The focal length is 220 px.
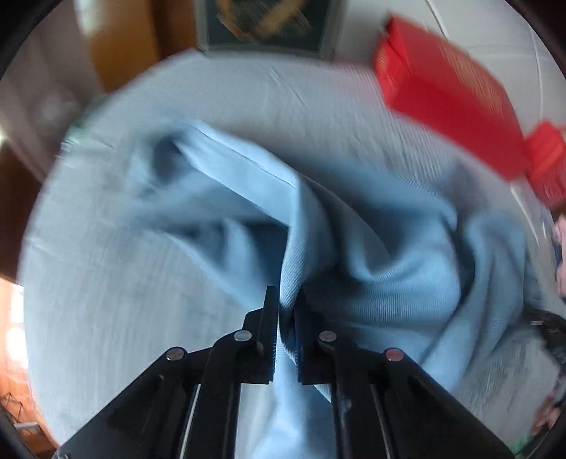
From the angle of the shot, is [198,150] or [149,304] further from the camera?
[198,150]

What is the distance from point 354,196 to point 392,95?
226mm

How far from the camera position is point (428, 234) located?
0.17 metres

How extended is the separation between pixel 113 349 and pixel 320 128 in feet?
1.20

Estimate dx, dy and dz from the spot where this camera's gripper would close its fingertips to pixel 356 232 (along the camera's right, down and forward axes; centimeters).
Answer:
(5.8, -3.9, 3.3)

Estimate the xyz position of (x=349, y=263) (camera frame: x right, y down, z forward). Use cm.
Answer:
(5.3, 2.1, 16.6)

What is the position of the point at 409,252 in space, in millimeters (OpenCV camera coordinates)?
(112, 13, 168)

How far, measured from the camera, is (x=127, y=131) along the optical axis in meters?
0.26

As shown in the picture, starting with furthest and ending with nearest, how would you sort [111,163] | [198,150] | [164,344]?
[111,163] → [198,150] → [164,344]

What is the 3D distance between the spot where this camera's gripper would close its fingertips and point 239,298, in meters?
0.06

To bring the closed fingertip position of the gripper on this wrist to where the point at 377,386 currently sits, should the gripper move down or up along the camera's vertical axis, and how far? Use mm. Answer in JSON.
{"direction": "down", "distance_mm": 19}

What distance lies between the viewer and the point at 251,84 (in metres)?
0.32

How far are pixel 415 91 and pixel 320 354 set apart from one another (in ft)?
1.17

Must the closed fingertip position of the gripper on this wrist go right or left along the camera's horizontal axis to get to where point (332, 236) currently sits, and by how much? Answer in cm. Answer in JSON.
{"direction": "right", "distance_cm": 3.9}

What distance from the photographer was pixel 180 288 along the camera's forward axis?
0.18 metres

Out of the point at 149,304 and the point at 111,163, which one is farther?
the point at 111,163

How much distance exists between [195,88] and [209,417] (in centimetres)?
44.6

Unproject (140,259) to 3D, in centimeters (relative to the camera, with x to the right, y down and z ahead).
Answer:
(-14.4, 2.2, 18.6)

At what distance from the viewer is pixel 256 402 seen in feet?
0.47

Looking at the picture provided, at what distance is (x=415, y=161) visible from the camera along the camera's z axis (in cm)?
26.2

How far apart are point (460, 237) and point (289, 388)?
0.24 m

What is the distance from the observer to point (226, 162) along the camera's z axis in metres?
0.18

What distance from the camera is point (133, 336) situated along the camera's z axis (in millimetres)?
156

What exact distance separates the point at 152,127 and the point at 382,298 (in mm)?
378

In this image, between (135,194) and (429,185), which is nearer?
(135,194)

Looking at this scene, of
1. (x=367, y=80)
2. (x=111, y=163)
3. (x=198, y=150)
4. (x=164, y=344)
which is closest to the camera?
(x=164, y=344)

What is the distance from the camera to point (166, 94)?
305 mm
